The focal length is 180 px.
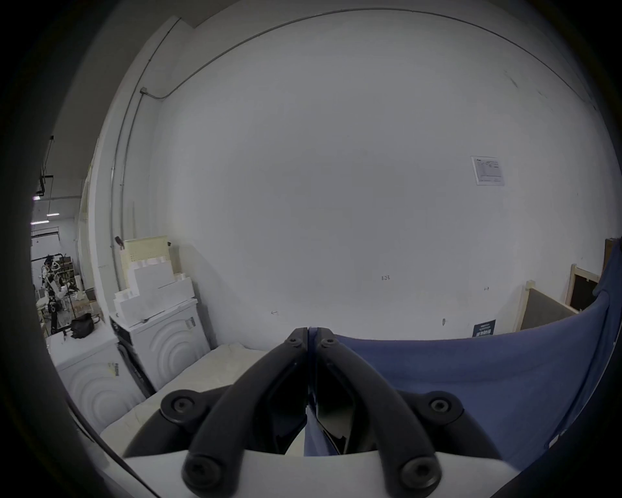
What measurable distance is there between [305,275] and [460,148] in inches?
42.41

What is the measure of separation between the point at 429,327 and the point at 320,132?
1.199 metres

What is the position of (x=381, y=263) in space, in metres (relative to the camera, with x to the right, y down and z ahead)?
(0.336, 0.067, 0.848)

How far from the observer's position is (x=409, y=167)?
0.746 meters

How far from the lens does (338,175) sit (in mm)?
855

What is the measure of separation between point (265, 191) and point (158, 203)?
1.273 m

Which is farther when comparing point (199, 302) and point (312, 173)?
point (199, 302)

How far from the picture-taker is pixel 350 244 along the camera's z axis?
2.893ft

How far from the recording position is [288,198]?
3.099ft

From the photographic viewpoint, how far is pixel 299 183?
0.916 m

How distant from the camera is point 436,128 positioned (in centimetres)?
66.1

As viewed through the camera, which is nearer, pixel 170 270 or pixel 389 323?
pixel 389 323

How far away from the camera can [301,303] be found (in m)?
0.997

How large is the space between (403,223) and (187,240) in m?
1.468

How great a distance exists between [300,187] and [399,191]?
1.627 feet

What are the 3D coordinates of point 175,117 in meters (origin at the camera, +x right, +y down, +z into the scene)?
(-1.346, -1.308, 1.167)

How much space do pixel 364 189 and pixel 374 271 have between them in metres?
0.398

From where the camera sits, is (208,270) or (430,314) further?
(208,270)

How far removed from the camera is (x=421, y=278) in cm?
79.3

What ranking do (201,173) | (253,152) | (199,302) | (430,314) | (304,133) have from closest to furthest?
(430,314)
(304,133)
(253,152)
(201,173)
(199,302)

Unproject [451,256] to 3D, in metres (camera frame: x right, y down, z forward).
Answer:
(0.689, 0.036, 0.735)

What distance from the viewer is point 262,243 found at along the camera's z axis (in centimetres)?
102.3

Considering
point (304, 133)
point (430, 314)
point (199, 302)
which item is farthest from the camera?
point (199, 302)
